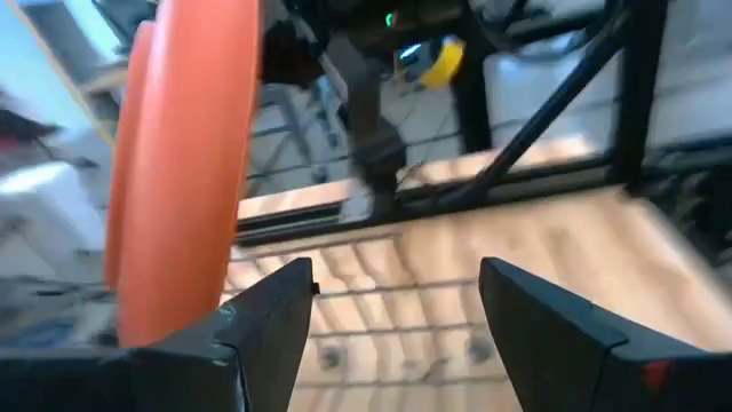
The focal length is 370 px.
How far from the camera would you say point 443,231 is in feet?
1.929

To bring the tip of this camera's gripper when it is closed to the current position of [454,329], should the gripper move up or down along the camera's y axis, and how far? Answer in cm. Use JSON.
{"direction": "down", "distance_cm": 12.1}

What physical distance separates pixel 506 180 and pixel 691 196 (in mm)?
257

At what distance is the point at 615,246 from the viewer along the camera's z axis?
1.543 ft

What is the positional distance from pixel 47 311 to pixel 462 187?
107.00 inches

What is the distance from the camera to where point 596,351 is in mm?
61

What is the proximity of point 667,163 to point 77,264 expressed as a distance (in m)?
3.281

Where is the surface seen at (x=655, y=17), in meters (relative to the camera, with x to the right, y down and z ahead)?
(0.328, -0.219, 0.419)

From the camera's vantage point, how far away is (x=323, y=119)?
2768 millimetres

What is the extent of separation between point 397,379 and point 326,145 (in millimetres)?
2548

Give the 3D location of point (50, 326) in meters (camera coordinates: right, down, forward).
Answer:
(-1.796, 0.661, 2.071)

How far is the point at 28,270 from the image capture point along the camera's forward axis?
8.842 feet

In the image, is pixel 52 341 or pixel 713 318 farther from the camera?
pixel 52 341

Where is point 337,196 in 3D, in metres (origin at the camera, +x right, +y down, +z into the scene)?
(-0.063, -0.027, 0.754)

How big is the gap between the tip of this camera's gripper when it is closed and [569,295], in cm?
4.5

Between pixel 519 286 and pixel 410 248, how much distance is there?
493 millimetres

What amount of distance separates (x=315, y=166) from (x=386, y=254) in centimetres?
198.7

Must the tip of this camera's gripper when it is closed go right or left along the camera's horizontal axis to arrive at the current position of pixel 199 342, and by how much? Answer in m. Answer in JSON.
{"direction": "left", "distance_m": 0.037}

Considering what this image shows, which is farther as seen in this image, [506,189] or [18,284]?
[18,284]

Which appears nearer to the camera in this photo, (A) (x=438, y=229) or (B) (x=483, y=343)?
(B) (x=483, y=343)

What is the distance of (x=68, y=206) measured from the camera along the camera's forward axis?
254.4 cm

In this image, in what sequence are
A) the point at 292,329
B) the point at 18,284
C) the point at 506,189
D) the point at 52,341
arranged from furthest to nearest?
the point at 18,284 > the point at 52,341 > the point at 506,189 > the point at 292,329

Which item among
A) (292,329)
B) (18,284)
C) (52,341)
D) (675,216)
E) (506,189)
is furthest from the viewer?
(18,284)

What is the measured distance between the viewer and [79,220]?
262.2 centimetres

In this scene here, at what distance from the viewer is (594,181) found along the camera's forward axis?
576mm

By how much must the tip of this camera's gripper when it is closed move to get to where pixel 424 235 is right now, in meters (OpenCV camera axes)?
(0.079, 0.022, 0.482)

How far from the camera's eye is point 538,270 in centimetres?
47.3
